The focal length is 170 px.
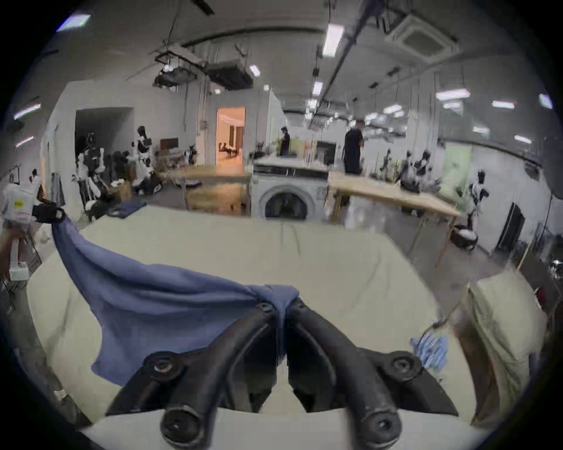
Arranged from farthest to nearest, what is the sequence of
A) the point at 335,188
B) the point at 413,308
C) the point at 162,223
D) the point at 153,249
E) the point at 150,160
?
the point at 150,160 → the point at 335,188 → the point at 162,223 → the point at 153,249 → the point at 413,308

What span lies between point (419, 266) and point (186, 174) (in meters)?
2.70

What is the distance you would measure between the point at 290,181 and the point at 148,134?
5.12 m

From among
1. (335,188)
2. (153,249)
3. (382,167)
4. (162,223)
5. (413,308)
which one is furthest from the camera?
(382,167)

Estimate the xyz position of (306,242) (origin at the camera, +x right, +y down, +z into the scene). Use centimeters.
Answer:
(11.7, 7.9, 77.1)

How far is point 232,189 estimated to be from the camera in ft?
6.29

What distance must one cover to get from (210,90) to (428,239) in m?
7.82

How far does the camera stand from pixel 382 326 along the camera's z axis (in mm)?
378

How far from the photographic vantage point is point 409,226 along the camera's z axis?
8.490 ft

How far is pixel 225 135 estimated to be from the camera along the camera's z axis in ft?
18.16

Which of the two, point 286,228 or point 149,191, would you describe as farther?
point 149,191

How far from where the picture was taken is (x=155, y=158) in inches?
134.39

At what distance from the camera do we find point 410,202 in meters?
1.14

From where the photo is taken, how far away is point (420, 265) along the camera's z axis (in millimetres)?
1525

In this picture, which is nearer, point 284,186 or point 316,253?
point 316,253

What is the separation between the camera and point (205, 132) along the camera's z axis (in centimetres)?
521.5

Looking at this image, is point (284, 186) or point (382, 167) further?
point (382, 167)

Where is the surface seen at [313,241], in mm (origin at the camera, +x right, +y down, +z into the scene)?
(151, 77, 787)

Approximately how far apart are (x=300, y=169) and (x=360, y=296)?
95.4 centimetres

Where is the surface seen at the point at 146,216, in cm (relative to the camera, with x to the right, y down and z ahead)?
(-86.5, -5.3, 84.3)

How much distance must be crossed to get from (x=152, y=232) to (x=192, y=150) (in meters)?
3.29

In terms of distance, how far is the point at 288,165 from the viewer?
3.854 ft

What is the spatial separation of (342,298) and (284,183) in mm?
940
